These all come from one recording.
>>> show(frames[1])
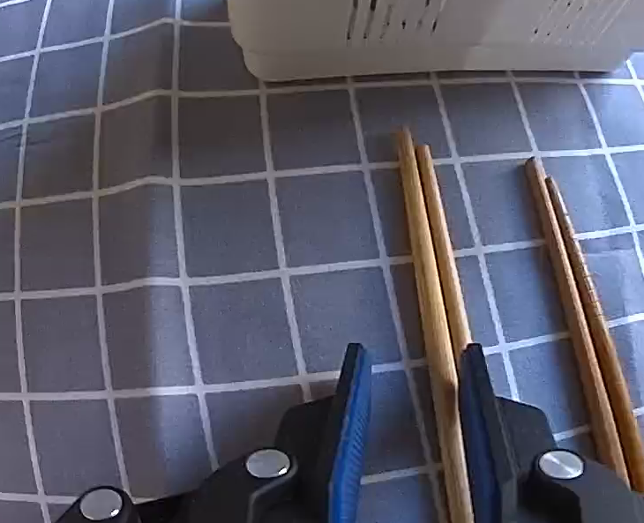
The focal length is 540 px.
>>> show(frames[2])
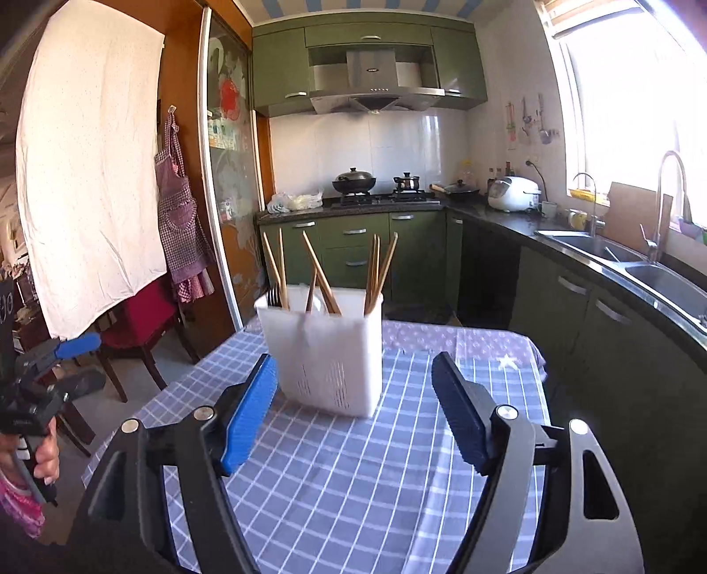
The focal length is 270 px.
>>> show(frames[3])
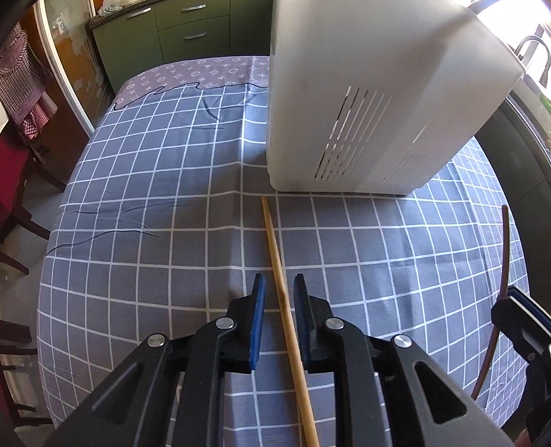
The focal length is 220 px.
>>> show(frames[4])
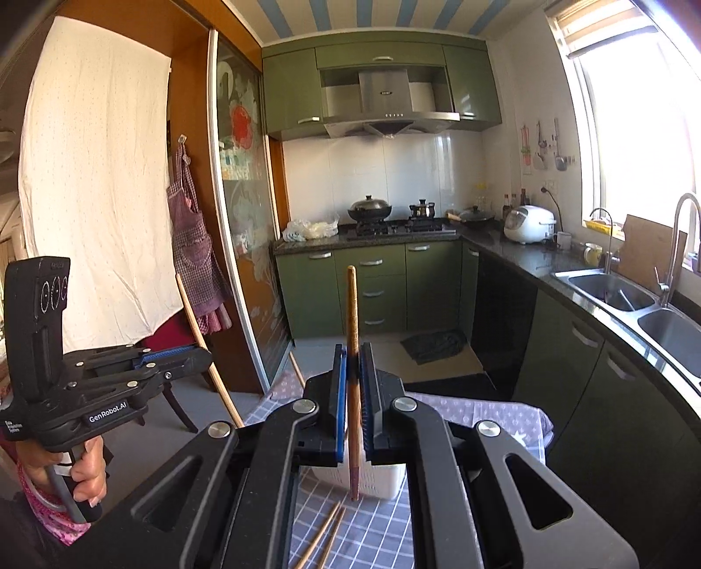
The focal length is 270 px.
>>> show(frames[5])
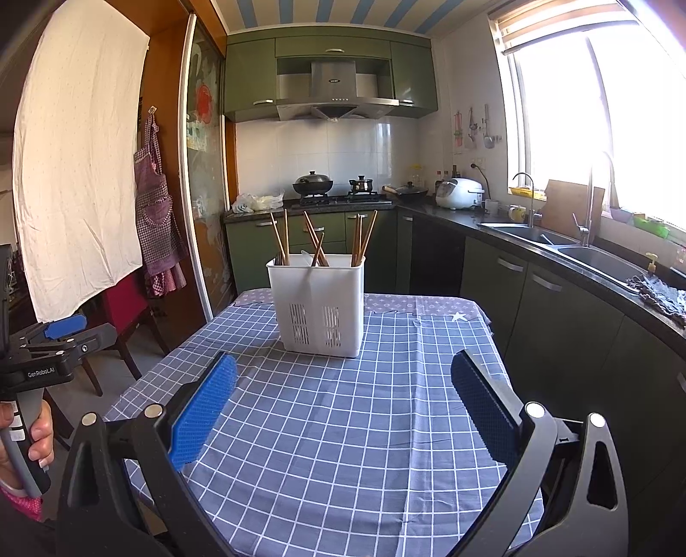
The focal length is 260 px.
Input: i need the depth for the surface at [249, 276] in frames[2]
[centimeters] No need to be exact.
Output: 162 centimetres
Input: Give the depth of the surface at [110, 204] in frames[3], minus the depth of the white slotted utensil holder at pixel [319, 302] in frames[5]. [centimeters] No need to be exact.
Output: -24 centimetres
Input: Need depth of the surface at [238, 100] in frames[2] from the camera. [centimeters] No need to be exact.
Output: 134 centimetres
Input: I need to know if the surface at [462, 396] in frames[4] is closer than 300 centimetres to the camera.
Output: Yes
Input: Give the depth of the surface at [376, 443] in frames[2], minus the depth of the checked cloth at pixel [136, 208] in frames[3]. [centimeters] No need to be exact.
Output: 14 centimetres
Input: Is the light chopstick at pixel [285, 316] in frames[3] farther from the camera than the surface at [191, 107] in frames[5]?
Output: No
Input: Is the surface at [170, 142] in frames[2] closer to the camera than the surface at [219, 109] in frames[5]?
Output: Yes
